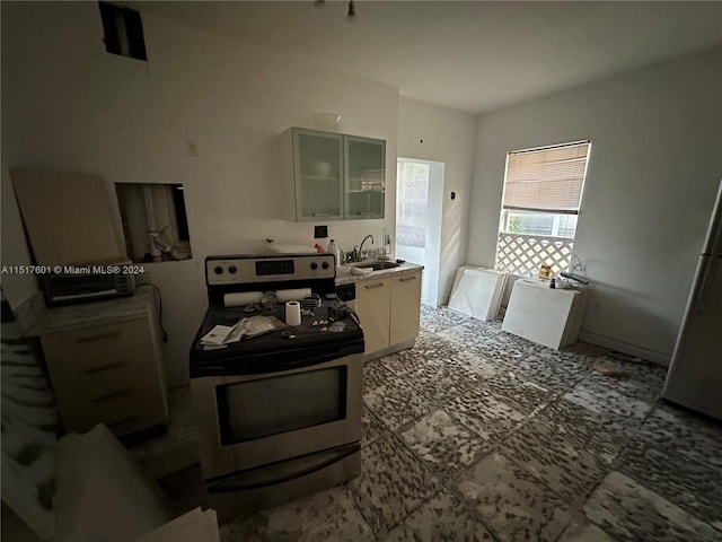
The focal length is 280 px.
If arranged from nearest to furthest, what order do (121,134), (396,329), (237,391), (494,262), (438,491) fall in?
(237,391), (438,491), (121,134), (396,329), (494,262)

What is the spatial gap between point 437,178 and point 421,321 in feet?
6.31

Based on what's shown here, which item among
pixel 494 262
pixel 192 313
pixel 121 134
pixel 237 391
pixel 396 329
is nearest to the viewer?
pixel 237 391

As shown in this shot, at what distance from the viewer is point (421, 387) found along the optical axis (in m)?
2.29

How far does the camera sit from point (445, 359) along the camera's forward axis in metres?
2.71

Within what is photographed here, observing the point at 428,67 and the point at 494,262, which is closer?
the point at 428,67

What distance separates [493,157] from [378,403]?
341 centimetres

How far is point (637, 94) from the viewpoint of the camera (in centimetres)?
254

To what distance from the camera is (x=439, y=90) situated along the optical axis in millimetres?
2986

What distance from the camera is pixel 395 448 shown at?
172cm

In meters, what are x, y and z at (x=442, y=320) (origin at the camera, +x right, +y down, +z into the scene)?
(1.08, 0.65, 3.68)

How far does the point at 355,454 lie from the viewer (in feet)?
4.80

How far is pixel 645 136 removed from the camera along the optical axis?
2.55 metres

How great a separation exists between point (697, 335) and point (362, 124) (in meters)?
3.12

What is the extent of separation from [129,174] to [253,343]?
1.68 meters

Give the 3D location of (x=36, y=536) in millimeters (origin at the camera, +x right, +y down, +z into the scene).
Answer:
(-822, 673, 704)

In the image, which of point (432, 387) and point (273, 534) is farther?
point (432, 387)

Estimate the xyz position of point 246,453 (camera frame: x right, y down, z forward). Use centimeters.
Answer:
(-51, 80, 123)

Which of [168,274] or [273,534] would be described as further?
[168,274]

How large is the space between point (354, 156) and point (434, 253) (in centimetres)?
199

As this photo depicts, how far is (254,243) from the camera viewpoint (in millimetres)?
2432

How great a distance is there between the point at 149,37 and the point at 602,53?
340 cm

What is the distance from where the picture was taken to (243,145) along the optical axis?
2254 mm
